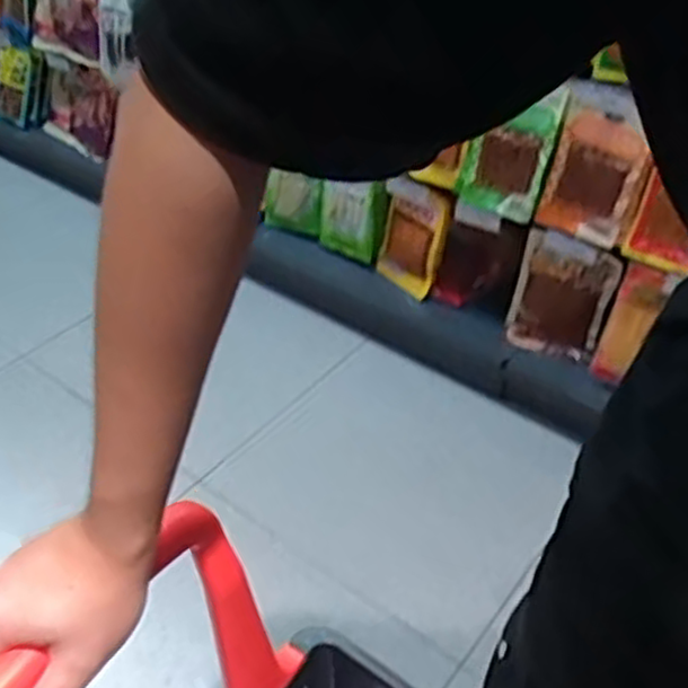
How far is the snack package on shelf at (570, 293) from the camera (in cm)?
176.9
